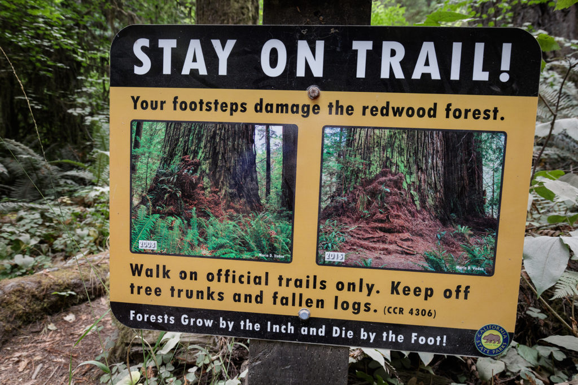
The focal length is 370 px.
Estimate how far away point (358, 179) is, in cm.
38.3
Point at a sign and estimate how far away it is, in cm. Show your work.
Location: (321, 181)
Edge pixels: (110, 175), (526, 190)
Span in the image = √((526 - 110)² + (190 - 175)²) = 416 px
Actual span ≈ 44.0 cm
Distance = focal length · actual span / span in the image = 370 · 44.0 / 416 = 39.1 cm
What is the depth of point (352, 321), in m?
0.394
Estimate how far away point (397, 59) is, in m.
0.377
